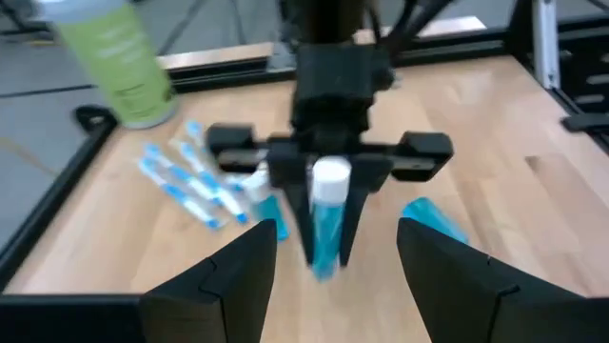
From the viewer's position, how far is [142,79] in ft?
1.581

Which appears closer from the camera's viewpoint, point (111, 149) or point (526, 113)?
point (526, 113)

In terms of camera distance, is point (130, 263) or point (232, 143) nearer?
point (232, 143)

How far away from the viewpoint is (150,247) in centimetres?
36.4

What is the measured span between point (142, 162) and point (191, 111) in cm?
13.9

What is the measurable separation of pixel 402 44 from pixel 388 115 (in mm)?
158

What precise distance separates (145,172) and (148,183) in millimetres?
27

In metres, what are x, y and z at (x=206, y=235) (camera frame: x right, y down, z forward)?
(-0.119, 0.073, 0.365)

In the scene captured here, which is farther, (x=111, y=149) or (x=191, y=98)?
(x=191, y=98)

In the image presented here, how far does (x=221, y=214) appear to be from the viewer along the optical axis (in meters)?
0.382

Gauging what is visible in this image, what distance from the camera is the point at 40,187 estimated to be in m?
1.760

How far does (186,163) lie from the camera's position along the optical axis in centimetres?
45.3

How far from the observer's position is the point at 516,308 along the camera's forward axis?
53mm

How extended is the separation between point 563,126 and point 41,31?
469.3 centimetres

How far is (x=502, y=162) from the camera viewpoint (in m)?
0.379

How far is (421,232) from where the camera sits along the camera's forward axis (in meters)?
0.090

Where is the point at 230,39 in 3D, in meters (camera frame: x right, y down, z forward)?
(-0.691, -1.223, 2.784)

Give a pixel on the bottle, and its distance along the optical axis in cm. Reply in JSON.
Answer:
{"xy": [325, 214], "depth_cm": 19.1}
